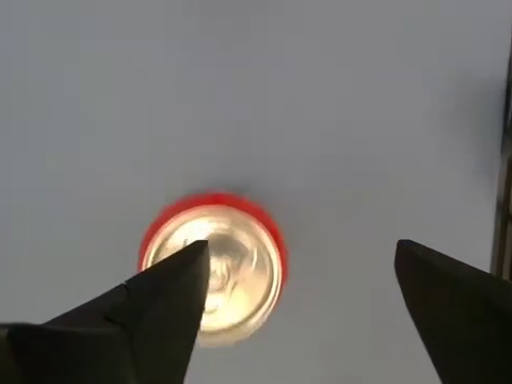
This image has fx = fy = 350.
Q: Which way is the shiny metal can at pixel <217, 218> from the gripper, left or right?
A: Left
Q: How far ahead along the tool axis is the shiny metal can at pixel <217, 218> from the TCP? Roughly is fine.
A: 4 centimetres
